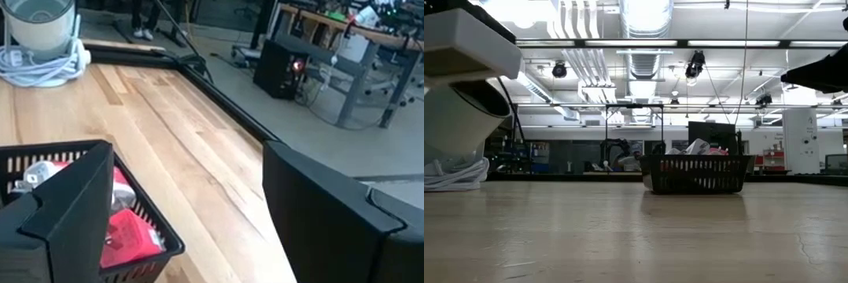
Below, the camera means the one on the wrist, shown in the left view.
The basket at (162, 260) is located 17.6 cm from the end effector's fingertips.
